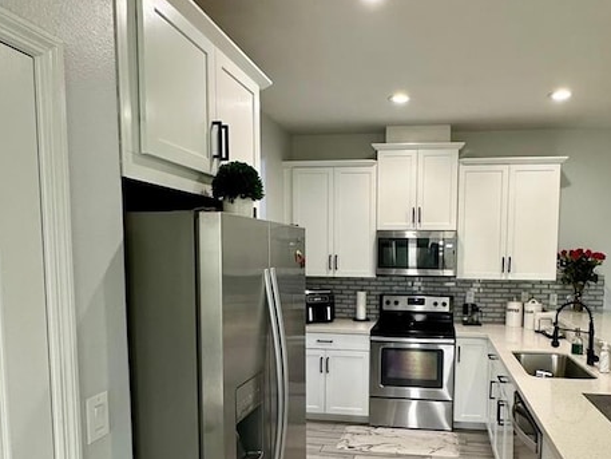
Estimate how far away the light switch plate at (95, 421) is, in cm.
121.7
